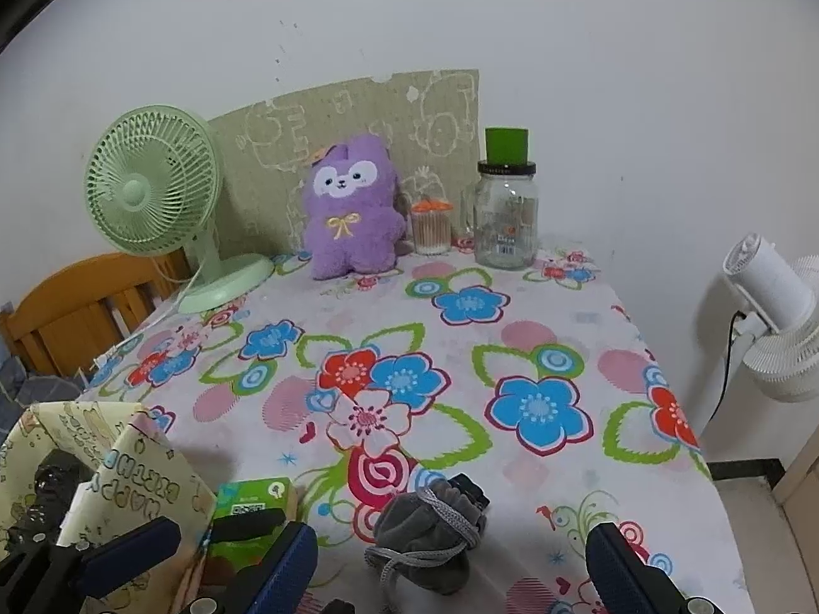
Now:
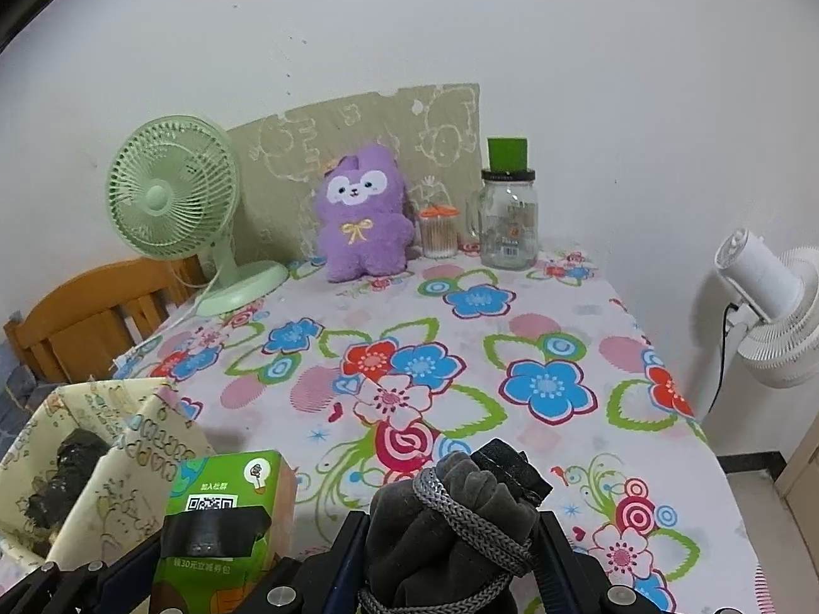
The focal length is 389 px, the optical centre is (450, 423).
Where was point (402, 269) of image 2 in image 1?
[391, 267]
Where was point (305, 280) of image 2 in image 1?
[290, 276]
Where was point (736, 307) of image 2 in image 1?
[743, 315]
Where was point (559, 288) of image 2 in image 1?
[557, 292]
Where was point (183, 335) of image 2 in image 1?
[164, 335]
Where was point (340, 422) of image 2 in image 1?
[312, 444]
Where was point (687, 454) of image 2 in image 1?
[688, 492]
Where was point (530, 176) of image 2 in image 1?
[530, 170]
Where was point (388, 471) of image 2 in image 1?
[359, 504]
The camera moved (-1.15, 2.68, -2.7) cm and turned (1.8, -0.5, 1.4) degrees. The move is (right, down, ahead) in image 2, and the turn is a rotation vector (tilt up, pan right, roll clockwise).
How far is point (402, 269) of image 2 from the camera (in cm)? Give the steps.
Match in image 1: (391, 267)
Lens distortion: too large to triangulate
Depth by eye: about 52.0 cm
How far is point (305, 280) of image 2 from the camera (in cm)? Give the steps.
Match in image 1: (290, 276)
Lens distortion: too large to triangulate
Depth by eye: about 54.1 cm
